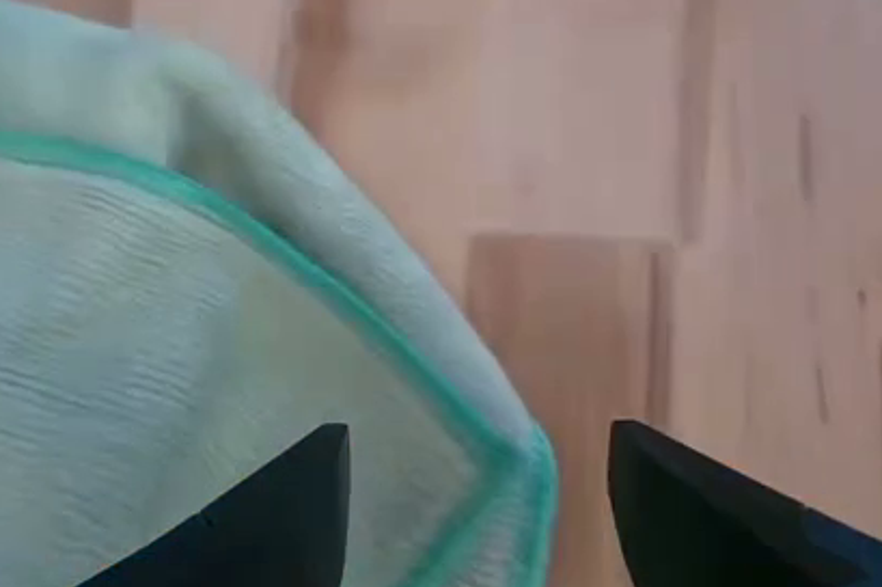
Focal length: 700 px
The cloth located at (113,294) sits 3 inches from the gripper's fingertips.
